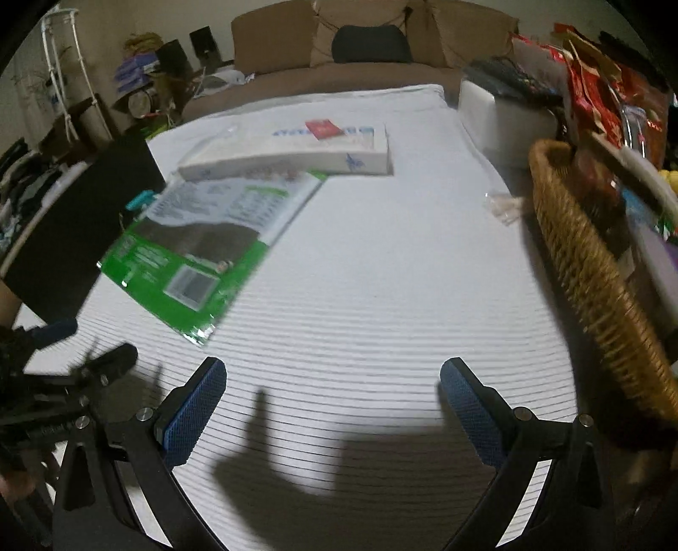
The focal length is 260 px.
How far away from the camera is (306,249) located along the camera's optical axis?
0.21 meters

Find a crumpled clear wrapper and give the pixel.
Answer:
[504,206]

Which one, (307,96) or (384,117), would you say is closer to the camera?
(384,117)

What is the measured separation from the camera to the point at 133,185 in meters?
0.27

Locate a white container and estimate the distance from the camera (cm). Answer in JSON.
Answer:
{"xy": [500, 115], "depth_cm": 21.5}

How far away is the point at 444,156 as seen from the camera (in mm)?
287

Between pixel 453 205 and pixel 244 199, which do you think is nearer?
pixel 453 205

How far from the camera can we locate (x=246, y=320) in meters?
0.18

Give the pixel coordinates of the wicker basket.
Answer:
[593, 271]

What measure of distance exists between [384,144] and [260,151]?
0.14 m

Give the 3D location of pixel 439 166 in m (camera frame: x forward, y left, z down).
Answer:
(0.273, -0.128, -0.137)

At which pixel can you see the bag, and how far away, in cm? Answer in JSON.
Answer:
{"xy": [199, 246], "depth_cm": 22.5}

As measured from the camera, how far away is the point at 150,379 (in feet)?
0.50

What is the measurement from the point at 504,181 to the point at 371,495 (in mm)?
328

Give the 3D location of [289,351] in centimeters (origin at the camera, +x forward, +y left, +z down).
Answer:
(16.0, 2.7, 4.5)

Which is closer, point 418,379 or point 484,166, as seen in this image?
point 418,379

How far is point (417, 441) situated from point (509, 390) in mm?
66

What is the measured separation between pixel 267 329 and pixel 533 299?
200mm

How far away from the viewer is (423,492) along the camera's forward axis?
0.322 ft

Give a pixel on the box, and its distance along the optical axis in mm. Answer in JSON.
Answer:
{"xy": [293, 153], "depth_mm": 264}

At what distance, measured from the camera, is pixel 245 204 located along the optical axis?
253mm

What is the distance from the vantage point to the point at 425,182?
0.25m
